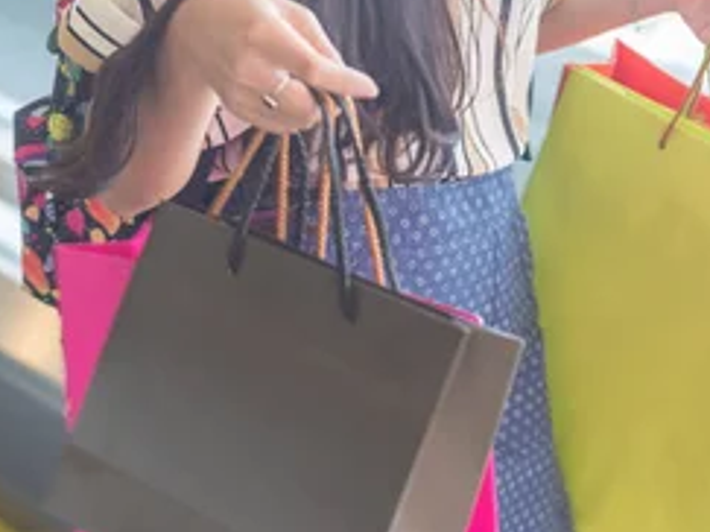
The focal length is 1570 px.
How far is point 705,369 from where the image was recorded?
1265mm

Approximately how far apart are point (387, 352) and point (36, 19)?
90.7 inches

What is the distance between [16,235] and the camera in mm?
2827

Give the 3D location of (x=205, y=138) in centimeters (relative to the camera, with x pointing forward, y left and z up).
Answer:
(119, 11, 9)

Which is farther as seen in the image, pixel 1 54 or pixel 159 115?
pixel 1 54

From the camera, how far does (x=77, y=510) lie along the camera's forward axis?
118cm

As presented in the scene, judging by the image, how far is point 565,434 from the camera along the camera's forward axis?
1395 mm

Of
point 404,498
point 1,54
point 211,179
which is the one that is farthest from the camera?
point 1,54

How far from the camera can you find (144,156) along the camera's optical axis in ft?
3.69

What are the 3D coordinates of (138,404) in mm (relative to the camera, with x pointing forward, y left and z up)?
(1159, 155, -101)

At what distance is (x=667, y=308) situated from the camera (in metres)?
1.29

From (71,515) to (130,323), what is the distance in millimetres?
152

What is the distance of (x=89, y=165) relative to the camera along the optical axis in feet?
3.73

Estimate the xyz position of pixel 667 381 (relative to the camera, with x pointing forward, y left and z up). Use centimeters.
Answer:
(130, -26, -10)

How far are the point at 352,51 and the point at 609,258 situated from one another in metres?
0.31

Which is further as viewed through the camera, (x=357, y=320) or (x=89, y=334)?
(x=89, y=334)

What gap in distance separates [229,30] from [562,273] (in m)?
0.47

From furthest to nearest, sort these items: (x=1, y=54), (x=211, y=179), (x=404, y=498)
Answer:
(x=1, y=54)
(x=211, y=179)
(x=404, y=498)

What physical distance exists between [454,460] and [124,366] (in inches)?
10.7

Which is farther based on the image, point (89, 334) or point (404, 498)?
point (89, 334)

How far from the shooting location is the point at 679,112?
1.25m

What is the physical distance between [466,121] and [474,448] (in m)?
0.31

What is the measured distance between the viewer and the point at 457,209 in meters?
1.24
